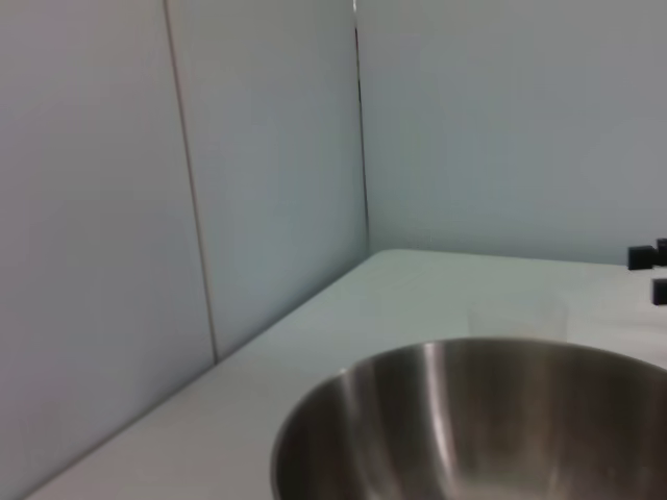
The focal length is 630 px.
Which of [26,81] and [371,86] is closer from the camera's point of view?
[26,81]

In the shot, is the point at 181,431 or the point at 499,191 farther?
the point at 499,191

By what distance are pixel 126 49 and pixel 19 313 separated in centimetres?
20.5

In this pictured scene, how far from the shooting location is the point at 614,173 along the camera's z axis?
740mm

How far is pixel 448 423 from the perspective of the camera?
37.6cm

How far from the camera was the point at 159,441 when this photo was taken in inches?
18.70

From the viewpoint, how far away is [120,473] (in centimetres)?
44.2

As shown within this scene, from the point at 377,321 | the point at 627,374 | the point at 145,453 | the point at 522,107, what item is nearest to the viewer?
the point at 627,374

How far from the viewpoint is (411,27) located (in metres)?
0.800

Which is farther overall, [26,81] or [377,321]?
[377,321]

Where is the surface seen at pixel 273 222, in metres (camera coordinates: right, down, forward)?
(-0.056, -0.032, 0.673)

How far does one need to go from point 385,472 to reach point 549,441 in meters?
0.095

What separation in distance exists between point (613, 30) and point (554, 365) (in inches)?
19.09

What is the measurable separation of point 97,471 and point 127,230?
0.174 metres

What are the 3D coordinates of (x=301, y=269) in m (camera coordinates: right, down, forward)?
(-0.029, 0.019, 0.740)

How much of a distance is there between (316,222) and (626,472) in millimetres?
487

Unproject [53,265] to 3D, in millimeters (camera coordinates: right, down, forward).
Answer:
(-184, 8, 431)

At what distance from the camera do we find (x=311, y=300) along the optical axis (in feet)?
2.357

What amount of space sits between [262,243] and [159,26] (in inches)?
9.32

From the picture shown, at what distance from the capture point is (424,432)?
372 mm

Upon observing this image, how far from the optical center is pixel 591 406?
0.351 meters

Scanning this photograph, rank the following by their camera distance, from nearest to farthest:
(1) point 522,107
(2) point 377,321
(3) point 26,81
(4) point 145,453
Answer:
(3) point 26,81, (4) point 145,453, (2) point 377,321, (1) point 522,107

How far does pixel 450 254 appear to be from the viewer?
0.834 m
